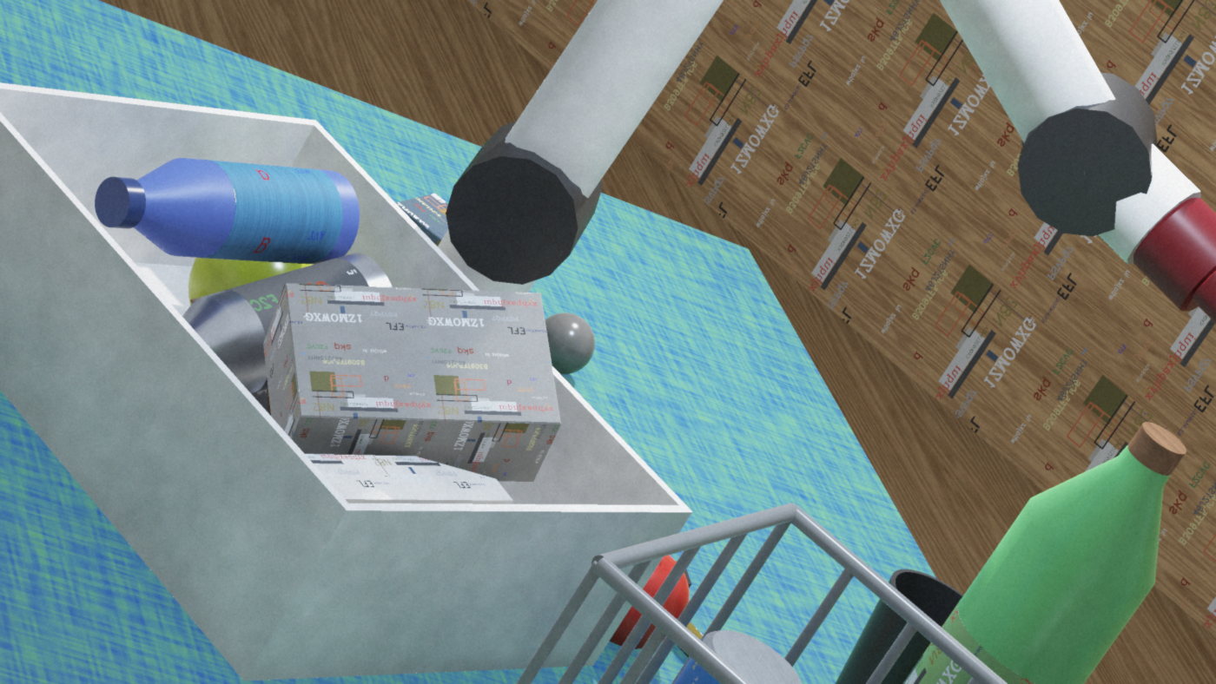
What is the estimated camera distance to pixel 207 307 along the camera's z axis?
2281 millimetres

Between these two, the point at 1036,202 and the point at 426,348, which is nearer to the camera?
the point at 426,348

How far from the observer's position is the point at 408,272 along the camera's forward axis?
7.951ft

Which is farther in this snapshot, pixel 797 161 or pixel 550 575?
pixel 797 161

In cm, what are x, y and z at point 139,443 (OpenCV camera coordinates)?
(-26.2, 5.7, 215.1)

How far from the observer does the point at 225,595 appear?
2.104 meters

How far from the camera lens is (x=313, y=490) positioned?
2.065 metres

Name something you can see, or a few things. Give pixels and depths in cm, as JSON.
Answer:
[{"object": "bottle", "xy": [1065, 573], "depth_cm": 221.5}, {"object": "box", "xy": [414, 375], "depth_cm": 219.9}]

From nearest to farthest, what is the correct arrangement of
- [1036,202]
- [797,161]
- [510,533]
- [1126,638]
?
[510,533] → [1036,202] → [1126,638] → [797,161]

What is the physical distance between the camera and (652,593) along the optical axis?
2.330 m

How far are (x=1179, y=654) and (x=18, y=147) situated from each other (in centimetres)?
344.8

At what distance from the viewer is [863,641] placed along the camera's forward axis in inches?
94.06

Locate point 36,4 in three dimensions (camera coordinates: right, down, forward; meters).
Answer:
(-0.406, -0.240, 2.733)

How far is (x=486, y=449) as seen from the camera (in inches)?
87.40

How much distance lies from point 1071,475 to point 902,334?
1.131 ft

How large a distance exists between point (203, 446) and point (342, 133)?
745 mm

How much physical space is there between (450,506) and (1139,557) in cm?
40.9

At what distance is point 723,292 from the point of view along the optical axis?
9.732 ft
